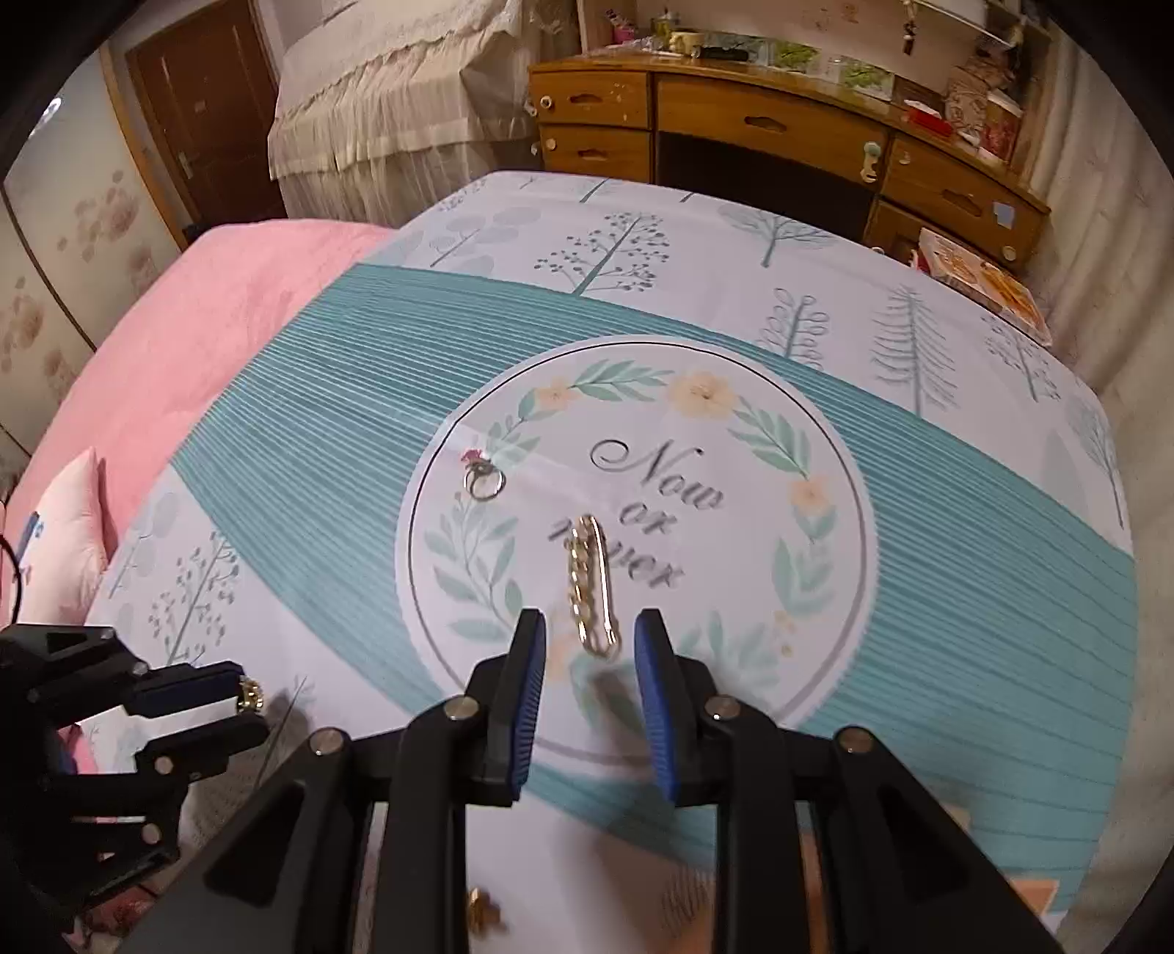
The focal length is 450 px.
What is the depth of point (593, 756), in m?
0.136
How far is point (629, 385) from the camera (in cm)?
21.1
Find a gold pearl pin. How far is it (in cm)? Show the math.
Position in the image: (591, 584)
Endpoints: (579, 516), (600, 657)
Size in pixels = sqrt((600 - 579)^2 + (657 - 516)^2) = 143 px
Physical size ≈ 5.6 cm
Depth = focal length * physical size / size in pixels = 450 * 5.6 / 143 = 17.6 cm
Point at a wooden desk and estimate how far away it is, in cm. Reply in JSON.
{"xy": [771, 140], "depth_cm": 61.9}
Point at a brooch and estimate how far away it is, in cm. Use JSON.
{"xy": [252, 694], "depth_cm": 13.0}
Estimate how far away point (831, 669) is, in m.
0.140
